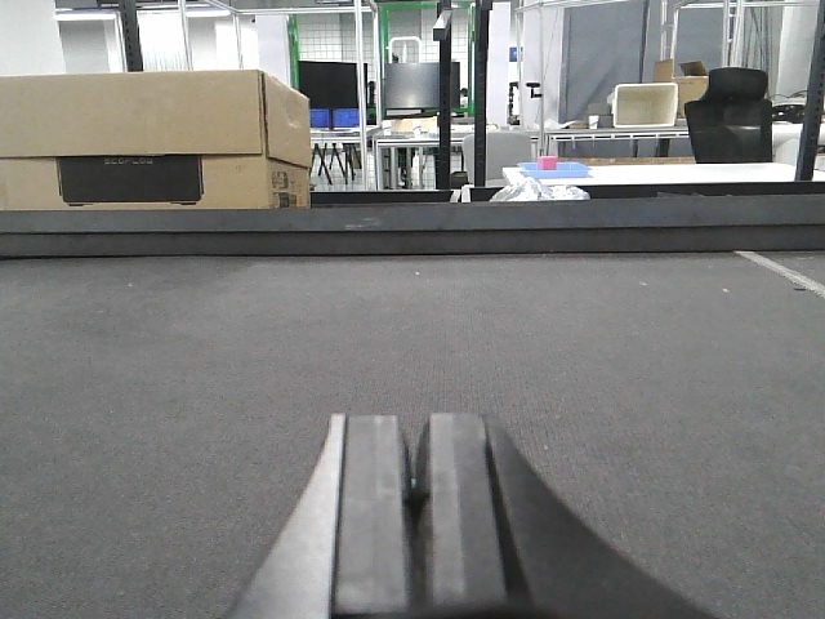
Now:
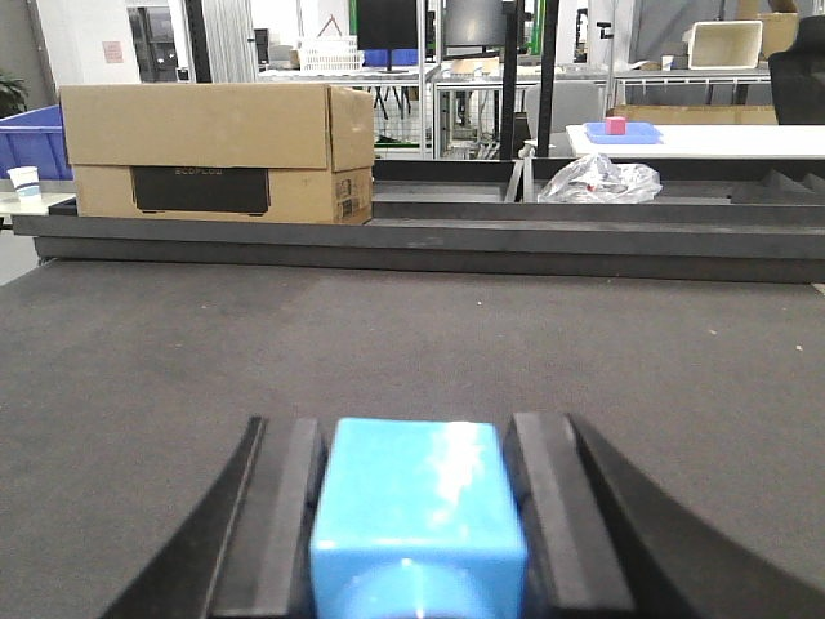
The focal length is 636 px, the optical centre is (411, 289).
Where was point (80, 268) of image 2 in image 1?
out of view
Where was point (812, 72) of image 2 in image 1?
[725, 120]
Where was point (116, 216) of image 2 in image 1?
[40, 208]
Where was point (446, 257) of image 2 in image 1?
[384, 239]
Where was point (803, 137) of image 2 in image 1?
[721, 169]
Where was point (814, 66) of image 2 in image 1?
[725, 113]
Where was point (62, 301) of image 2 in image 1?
out of view
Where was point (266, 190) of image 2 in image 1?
[199, 177]
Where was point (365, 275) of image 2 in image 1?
[302, 259]
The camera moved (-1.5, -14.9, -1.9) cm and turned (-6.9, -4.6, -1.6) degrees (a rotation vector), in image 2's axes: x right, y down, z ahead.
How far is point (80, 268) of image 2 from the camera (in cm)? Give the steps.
In image 1: out of view, so can't triangulate
Depth ≈ 108.4 cm
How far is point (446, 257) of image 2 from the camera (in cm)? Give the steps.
In image 1: (384, 239)
Lens distortion: small
Without the rotation = (384, 239) rotated by (6.9, 4.6, 1.6) degrees = (438, 161)
Disparity in y = 161 - 257 = -96 px
Pixels from centre = 161 - 289 = -128 px
Depth = (focal length · move down - pixels from centre · move ahead) / disparity = (636 · (-14.9) - (-128) · (-1.9)) / (-96) = (-9476.4 - 243.2) / (-96) = -9719.6 / (-96) = 101.2 cm
